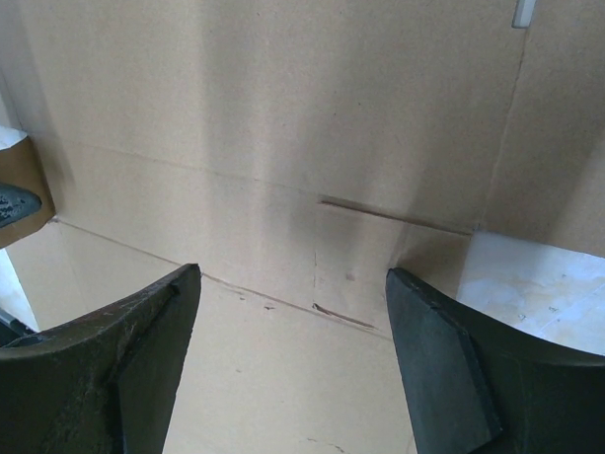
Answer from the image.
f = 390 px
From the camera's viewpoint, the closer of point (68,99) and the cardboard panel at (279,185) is the cardboard panel at (279,185).
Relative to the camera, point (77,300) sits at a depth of 30 centimetres.
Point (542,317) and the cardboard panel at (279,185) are 11 centimetres apart.
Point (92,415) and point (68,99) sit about 19 centimetres from each other.
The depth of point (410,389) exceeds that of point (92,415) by 5 centimetres.
